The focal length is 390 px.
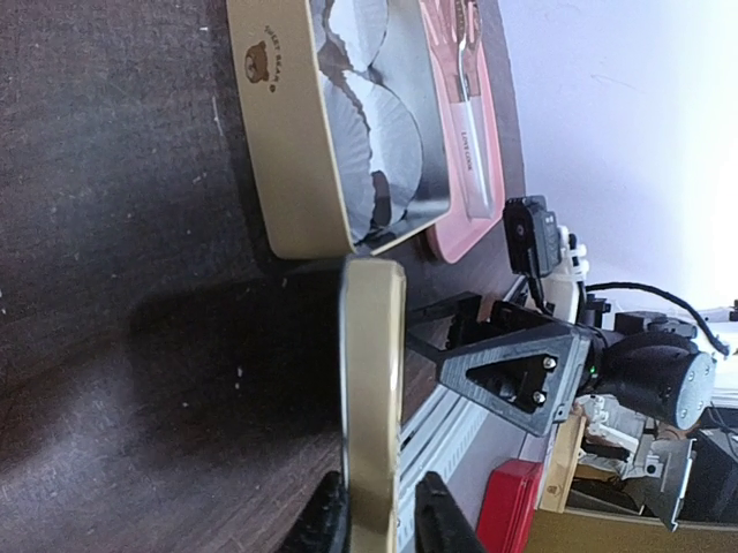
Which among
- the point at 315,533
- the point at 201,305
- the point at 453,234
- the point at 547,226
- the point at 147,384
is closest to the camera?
the point at 315,533

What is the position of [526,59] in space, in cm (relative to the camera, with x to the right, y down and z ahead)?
(28.3, -43.9, 61.9)

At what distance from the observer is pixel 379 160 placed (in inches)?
9.90

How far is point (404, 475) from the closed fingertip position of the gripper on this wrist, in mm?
243

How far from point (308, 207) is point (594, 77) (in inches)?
27.06

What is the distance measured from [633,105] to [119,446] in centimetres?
80.8

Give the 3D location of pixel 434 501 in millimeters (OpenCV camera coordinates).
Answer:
(12, 46, 75)

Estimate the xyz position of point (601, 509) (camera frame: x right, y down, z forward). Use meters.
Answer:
(1.677, 1.669, 2.266)

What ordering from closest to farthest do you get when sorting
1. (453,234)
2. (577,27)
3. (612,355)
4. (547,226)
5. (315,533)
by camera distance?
(315,533), (547,226), (612,355), (453,234), (577,27)

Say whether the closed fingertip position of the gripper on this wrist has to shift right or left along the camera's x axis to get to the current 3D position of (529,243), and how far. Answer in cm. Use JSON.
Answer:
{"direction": "right", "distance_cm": 9.8}

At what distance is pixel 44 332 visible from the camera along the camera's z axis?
0.316ft

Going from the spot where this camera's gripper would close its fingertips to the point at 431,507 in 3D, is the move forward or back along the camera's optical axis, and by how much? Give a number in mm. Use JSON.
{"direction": "back", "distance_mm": 20}

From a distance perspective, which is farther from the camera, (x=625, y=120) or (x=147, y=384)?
(x=625, y=120)

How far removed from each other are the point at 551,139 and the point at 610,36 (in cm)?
24.3

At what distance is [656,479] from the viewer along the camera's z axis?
700 millimetres

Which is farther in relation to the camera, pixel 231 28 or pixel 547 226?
pixel 547 226

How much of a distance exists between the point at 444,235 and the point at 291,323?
7.46 inches

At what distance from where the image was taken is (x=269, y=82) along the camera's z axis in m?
0.145

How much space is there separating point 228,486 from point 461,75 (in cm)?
35.7

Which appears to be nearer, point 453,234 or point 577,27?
point 453,234

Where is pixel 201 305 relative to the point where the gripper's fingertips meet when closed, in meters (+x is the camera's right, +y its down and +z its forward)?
(-0.076, -0.045, 0.060)

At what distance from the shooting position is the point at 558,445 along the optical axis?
0.725m

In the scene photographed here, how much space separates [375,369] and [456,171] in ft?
1.050

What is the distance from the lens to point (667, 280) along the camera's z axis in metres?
0.606

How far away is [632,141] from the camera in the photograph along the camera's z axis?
569 mm

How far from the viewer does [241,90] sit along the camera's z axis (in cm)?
15.5

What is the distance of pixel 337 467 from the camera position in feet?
0.770
